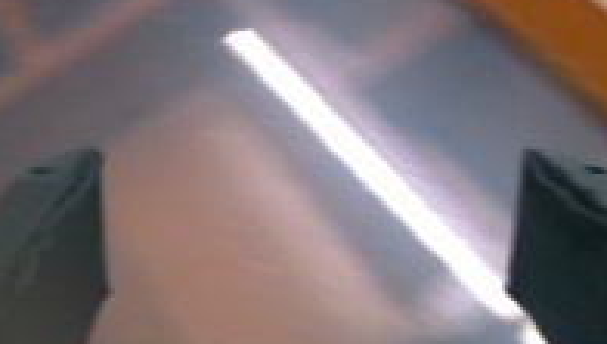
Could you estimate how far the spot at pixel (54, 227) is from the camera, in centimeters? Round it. 8 centimeters
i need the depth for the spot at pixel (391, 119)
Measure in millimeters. 233 millimeters
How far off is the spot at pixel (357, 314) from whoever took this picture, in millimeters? 206 millimeters
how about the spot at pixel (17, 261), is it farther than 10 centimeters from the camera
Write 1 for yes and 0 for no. 0
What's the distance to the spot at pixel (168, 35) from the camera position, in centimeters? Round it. 26 centimeters
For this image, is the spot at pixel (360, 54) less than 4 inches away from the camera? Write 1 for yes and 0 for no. 0
